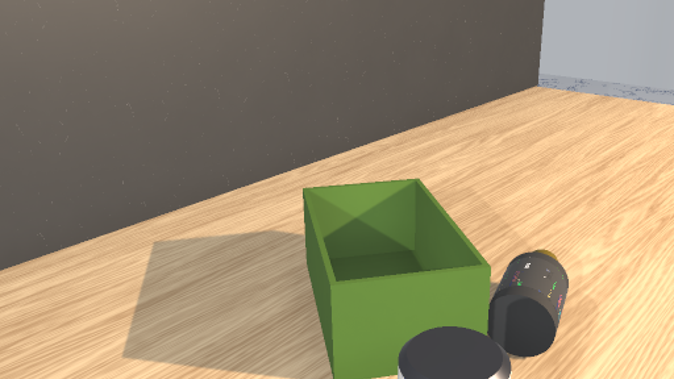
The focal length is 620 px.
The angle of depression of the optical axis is 21°.
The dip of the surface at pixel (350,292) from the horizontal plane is 90°.
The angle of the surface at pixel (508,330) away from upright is 0°.
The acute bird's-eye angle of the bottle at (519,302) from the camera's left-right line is 63°.
